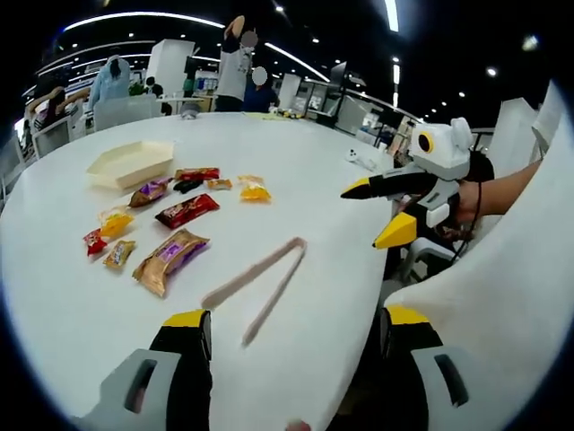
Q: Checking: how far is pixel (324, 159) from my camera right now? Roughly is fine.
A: Approx. 609 mm
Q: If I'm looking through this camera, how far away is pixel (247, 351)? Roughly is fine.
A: Approx. 122 mm
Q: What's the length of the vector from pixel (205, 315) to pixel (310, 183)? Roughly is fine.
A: Approx. 356 mm
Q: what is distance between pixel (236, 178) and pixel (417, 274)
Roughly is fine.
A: Approx. 1452 mm
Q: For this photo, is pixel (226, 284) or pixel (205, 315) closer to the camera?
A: Pixel (205, 315)
